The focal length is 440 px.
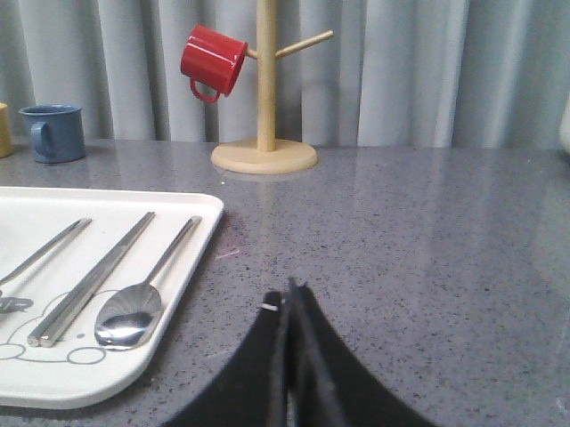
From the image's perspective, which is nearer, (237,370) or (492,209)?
(237,370)

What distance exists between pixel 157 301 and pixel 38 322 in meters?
0.074

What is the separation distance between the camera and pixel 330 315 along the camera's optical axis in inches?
11.07

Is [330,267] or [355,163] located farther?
[355,163]

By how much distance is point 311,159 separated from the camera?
59.8 centimetres

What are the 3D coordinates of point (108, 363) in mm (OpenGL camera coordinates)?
(-94, -86, -238)

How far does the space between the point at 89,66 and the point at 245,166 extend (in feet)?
1.140

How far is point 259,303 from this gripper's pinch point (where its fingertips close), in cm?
18.1

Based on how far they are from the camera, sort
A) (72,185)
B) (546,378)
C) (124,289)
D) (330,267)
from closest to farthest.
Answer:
(546,378), (124,289), (330,267), (72,185)

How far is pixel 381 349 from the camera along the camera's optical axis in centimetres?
25.3

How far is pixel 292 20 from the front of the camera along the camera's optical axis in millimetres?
643

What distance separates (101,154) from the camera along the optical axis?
633 millimetres

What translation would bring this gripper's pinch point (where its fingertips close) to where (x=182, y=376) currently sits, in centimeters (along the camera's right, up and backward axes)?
(-5.6, -5.9, -11.5)

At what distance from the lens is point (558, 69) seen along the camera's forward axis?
0.646 metres

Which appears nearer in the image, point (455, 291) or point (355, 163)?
point (455, 291)

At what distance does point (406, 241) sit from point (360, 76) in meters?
0.365

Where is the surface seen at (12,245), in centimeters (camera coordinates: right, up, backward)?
(-22.3, -3.5, -36.6)

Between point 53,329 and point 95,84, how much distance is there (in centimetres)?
56.3

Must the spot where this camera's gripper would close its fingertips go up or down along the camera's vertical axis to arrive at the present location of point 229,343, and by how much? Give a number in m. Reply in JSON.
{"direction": "down", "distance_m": 0.050}

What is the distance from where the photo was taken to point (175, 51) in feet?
2.206

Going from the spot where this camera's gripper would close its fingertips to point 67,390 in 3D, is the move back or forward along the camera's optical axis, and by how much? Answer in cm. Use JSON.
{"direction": "forward", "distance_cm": 10.3}

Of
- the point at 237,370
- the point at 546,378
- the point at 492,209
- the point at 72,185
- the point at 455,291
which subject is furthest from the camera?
the point at 72,185

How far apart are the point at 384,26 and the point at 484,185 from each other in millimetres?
267

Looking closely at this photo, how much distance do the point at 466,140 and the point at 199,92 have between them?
16.63 inches

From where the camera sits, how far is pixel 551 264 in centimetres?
34.8

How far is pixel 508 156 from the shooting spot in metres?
0.656

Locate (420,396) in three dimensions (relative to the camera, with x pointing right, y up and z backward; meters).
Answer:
(0.069, -0.096, -0.220)
